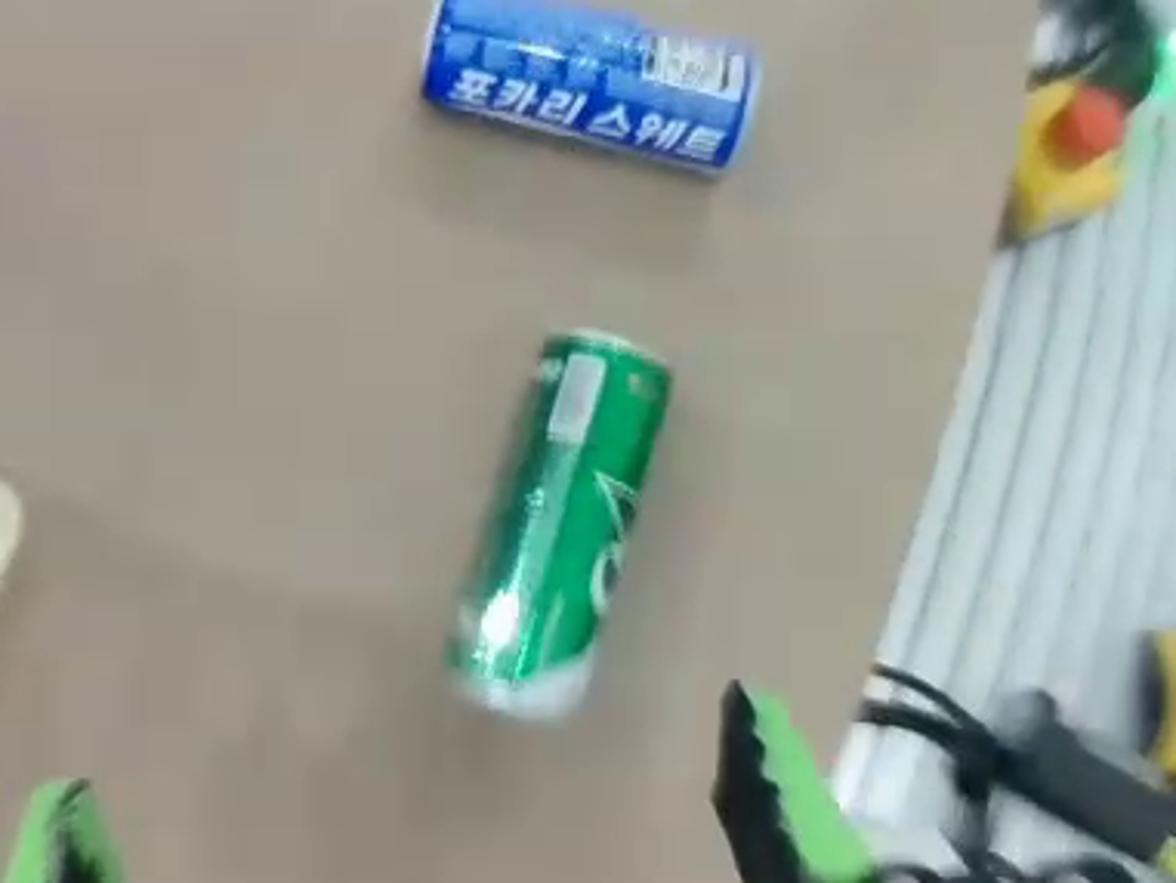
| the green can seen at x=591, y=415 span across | 0.049 meters |
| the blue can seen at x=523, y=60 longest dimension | 0.131 meters |
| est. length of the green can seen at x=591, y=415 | 0.140 meters |
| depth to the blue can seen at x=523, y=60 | 0.413 meters |
